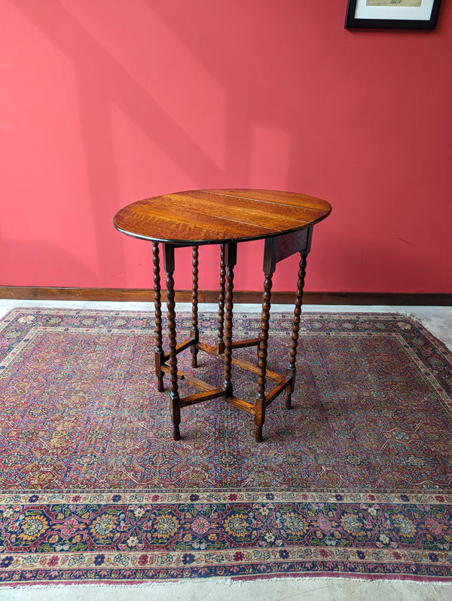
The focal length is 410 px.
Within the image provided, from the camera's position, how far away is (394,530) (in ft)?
5.09

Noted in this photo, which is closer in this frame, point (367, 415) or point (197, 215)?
point (197, 215)

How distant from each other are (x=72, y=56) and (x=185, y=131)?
87cm

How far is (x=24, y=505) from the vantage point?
5.33 feet

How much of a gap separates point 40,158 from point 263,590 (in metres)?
2.95

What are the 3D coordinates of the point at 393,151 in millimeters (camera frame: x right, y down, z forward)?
(1207, -1074, 2969)

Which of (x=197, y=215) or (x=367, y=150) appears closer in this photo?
(x=197, y=215)

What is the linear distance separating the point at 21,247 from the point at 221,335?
6.02 feet

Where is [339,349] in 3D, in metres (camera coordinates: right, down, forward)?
(0.75, 0.32, 2.72)

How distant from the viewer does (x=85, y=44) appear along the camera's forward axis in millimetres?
2717

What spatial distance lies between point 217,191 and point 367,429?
4.72 feet

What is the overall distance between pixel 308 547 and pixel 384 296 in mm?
2293

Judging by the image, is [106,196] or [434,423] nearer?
[434,423]

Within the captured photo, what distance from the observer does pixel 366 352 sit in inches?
106

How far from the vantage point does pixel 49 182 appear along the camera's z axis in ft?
9.96

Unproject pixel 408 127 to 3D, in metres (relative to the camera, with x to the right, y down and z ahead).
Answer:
(1.29, -1.22, 2.91)

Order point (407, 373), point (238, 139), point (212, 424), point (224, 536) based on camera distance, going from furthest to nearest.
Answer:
1. point (238, 139)
2. point (407, 373)
3. point (212, 424)
4. point (224, 536)

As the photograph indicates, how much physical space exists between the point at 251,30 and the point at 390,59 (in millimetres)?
946

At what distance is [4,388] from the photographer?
2.30 m

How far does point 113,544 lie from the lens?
148 cm

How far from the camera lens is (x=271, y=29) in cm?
269

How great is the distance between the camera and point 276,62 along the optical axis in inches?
109

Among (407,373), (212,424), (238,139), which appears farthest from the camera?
(238,139)
